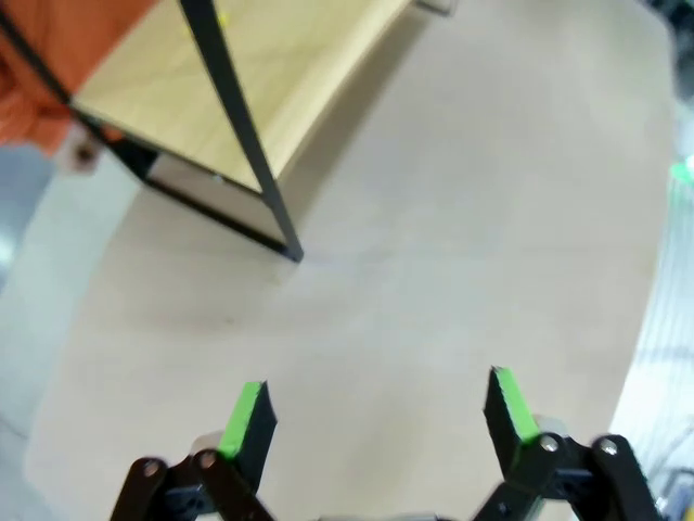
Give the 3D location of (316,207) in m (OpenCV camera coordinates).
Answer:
(-0.040, -0.074, 0.393)

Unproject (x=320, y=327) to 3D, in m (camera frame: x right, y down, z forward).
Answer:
(-0.033, 0.044, 0.367)

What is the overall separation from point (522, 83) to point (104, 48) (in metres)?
0.54

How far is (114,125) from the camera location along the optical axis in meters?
0.23

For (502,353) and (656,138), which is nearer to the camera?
(502,353)

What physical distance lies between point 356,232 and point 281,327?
118 millimetres

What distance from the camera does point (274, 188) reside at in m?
0.22

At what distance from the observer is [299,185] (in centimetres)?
39.8

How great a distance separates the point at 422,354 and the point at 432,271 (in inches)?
3.22

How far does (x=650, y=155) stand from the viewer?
43.1cm

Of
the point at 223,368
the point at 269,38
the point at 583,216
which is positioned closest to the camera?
the point at 269,38

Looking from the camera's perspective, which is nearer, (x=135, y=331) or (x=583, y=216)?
(x=135, y=331)

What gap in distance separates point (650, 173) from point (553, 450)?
0.53m

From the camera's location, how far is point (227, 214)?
38.9 centimetres

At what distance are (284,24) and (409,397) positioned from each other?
1.109 ft

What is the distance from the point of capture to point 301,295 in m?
0.37

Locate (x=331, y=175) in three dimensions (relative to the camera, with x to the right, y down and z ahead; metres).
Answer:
(-0.025, -0.110, 0.401)

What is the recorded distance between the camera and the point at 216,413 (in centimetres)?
34.4

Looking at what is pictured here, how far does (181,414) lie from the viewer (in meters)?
0.34

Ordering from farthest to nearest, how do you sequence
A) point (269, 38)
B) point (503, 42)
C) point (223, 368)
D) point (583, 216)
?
1. point (503, 42)
2. point (583, 216)
3. point (223, 368)
4. point (269, 38)

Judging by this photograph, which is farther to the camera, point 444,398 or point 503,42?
point 503,42

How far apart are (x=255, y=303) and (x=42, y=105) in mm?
426

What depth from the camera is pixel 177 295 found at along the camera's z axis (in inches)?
14.44
